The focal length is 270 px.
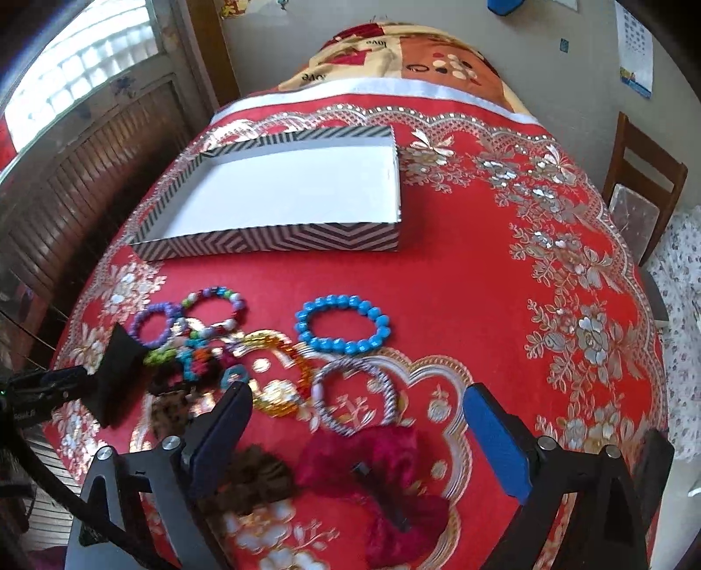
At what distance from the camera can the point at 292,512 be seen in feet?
0.47

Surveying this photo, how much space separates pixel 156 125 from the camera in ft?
1.43

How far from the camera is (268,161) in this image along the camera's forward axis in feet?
1.17

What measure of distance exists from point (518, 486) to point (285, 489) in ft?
0.45

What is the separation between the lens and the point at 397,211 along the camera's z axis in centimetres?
21.7

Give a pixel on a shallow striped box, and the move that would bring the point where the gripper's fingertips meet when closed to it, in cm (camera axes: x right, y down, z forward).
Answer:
(272, 241), offset (-7.6, -10.1, 11.0)

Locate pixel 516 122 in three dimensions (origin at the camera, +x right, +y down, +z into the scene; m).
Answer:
(0.308, -0.354, 0.344)

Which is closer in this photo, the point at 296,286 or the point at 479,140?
the point at 296,286

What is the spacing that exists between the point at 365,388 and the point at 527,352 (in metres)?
0.13

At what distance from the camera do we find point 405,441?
0.483ft

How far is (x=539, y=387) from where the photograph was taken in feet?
0.55

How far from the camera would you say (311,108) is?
38.8 centimetres

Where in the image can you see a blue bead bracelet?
(344, 327)

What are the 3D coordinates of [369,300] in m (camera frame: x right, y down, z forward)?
(0.014, -0.008, 0.219)

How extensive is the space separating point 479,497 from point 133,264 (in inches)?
18.20

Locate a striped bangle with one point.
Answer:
[355, 399]

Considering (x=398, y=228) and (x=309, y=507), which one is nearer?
(x=309, y=507)

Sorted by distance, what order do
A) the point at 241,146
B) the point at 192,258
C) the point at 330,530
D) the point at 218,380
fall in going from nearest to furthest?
the point at 330,530 < the point at 218,380 < the point at 192,258 < the point at 241,146

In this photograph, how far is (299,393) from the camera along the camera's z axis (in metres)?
0.18

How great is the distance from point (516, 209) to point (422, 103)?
0.27 metres
